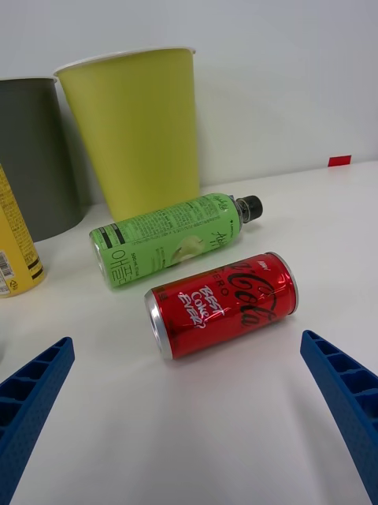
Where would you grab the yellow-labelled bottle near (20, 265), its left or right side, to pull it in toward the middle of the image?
right
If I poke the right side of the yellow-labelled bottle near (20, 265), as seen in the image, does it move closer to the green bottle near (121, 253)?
no
